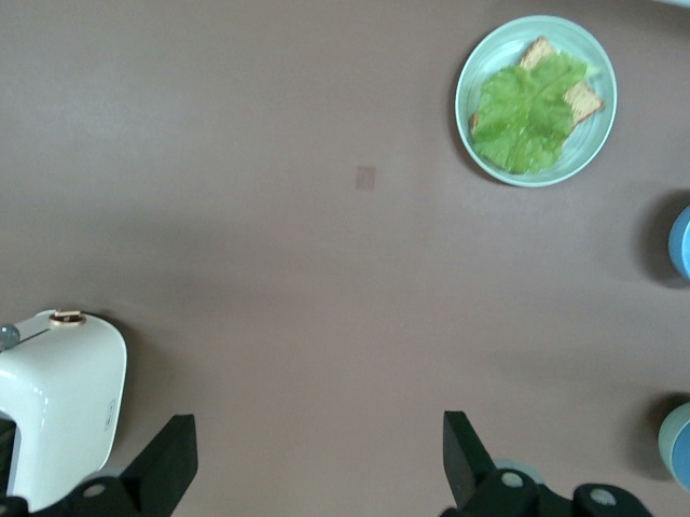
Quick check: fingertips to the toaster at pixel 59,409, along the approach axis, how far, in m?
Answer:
About 0.262 m
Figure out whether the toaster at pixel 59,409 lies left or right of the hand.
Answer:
Left
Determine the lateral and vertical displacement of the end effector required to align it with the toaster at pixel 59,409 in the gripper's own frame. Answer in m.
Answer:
Left by 0.294 m and down by 0.116 m
